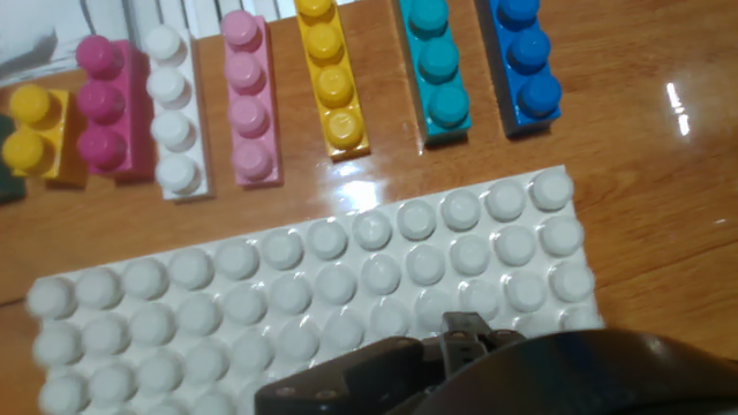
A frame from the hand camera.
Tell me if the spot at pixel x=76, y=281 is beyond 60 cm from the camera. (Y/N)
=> N
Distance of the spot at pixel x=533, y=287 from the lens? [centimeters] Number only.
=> 35.1
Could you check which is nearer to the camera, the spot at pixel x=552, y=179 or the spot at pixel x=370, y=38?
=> spot at pixel x=552, y=179
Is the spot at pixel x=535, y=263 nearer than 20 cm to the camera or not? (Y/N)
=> N
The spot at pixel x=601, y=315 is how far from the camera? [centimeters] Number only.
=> 38.6
